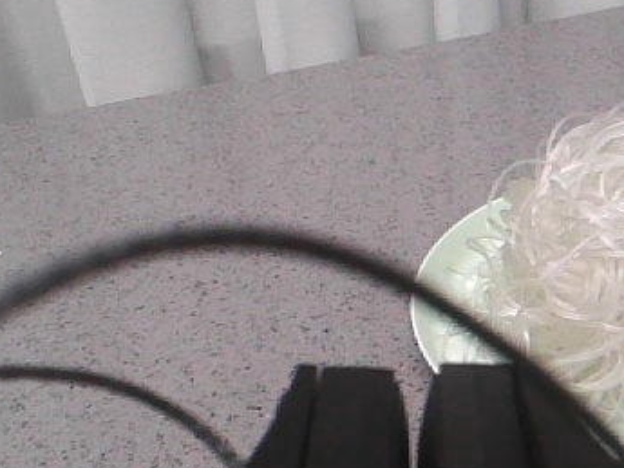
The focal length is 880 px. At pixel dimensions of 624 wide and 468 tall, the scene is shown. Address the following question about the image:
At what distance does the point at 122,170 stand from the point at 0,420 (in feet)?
0.685

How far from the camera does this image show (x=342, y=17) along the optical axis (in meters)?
0.658

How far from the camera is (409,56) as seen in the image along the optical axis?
25.32 inches

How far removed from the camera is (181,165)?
22.00 inches

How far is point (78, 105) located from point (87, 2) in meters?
0.097

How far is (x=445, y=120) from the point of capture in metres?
0.550

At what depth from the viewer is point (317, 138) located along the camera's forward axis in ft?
1.833

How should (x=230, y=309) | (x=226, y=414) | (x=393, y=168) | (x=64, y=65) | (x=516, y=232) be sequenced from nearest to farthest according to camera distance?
(x=516, y=232), (x=226, y=414), (x=230, y=309), (x=393, y=168), (x=64, y=65)

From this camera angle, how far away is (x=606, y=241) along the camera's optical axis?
29.1 cm

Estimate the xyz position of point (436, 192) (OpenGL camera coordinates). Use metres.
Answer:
(0.068, 0.023, -0.481)

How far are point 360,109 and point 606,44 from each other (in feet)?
0.601

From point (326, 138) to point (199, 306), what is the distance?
0.167 metres

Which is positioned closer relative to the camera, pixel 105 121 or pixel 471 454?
pixel 471 454

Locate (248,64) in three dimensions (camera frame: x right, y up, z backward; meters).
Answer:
(-0.048, 0.131, -0.691)

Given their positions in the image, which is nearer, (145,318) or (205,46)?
(145,318)

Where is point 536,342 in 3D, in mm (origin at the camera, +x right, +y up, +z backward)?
(80, -39, -313)

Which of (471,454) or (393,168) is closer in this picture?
(471,454)

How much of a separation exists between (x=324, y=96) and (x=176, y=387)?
281 mm

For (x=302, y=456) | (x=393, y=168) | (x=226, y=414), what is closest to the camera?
(x=302, y=456)

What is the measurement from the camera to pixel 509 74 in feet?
1.934

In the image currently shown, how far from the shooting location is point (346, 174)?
1.691 feet

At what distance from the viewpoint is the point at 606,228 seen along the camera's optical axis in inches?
11.47

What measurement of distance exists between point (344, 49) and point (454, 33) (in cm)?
8.4
